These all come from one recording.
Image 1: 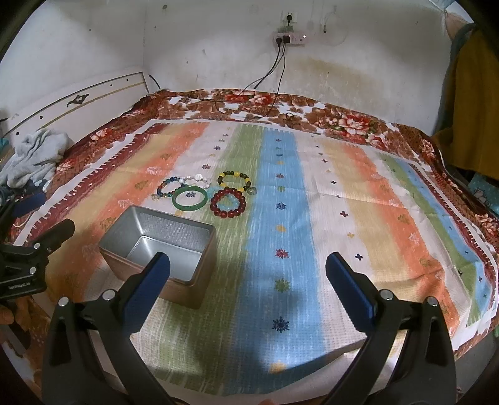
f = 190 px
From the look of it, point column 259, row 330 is 197 millimeters from the camera.
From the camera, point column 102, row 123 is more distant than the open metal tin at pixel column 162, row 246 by 459 millimeters.
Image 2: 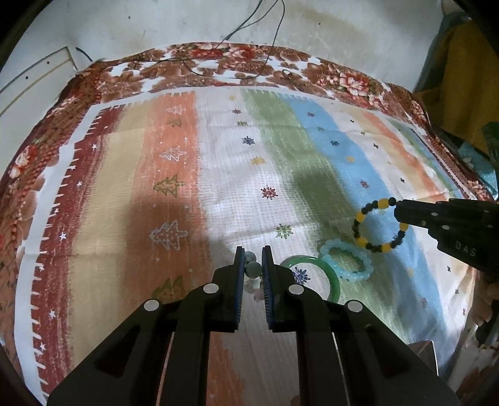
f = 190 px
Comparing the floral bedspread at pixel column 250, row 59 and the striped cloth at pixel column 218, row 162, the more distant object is the floral bedspread.
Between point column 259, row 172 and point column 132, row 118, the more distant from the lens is point column 132, row 118.
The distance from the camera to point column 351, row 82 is 670 millimeters.
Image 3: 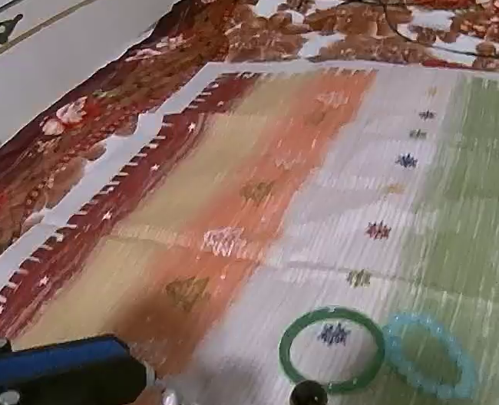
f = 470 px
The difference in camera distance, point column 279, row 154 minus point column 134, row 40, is -537 millimeters.
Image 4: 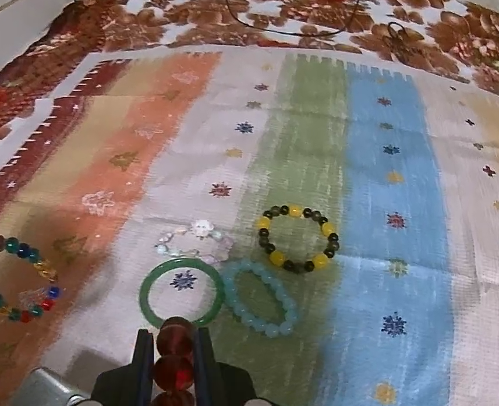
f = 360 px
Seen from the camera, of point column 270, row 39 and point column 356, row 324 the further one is point column 270, row 39.
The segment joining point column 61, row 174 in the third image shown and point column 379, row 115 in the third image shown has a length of 435 millimeters.
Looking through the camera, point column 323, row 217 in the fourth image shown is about 360 millimeters away.
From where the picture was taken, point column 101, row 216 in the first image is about 309 millimeters away.
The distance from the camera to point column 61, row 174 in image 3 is 637 millimeters.
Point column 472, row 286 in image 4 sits 297 millimeters from the camera.
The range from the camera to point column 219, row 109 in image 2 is 374 millimeters.
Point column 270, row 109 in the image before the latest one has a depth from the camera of 646 millimeters.
